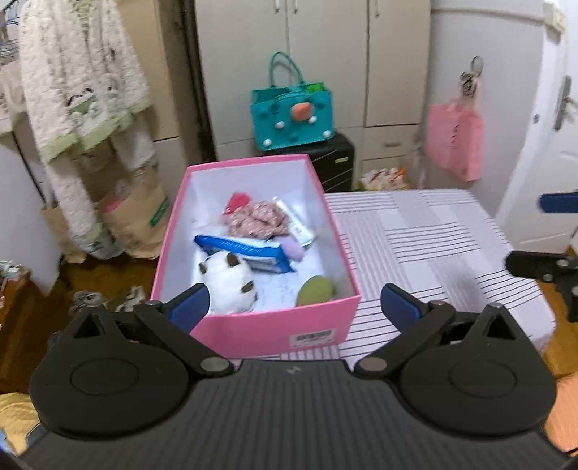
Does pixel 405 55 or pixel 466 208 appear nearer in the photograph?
pixel 466 208

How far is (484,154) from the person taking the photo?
0.84 meters

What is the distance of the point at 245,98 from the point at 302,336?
0.99m

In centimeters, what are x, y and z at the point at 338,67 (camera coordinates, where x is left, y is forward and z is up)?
(-19.8, 100.3, 66.2)

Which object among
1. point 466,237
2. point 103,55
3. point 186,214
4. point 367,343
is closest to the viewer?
point 367,343

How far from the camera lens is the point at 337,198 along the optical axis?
1.760ft

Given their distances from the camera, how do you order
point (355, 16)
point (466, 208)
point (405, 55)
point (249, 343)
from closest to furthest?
point (249, 343)
point (466, 208)
point (355, 16)
point (405, 55)

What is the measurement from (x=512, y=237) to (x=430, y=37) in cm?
104.4

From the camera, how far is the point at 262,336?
254 mm

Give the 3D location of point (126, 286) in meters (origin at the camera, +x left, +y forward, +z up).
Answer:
(0.832, 1.146, -0.316)

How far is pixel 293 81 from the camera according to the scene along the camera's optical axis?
3.287 feet

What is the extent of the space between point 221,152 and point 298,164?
2.572 feet

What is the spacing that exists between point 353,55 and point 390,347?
120.2 cm

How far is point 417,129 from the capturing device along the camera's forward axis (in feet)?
4.20

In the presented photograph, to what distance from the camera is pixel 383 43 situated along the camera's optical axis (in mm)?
954

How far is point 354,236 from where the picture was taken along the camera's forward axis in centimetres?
45.2

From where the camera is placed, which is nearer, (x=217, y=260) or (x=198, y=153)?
(x=217, y=260)

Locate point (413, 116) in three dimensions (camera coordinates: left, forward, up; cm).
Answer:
(-63.0, 122.4, 55.5)

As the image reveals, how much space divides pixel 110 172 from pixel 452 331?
1439 millimetres

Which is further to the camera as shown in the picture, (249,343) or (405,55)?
(405,55)

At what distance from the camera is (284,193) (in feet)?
1.60

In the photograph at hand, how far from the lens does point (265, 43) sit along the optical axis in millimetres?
878

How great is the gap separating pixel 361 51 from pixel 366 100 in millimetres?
239
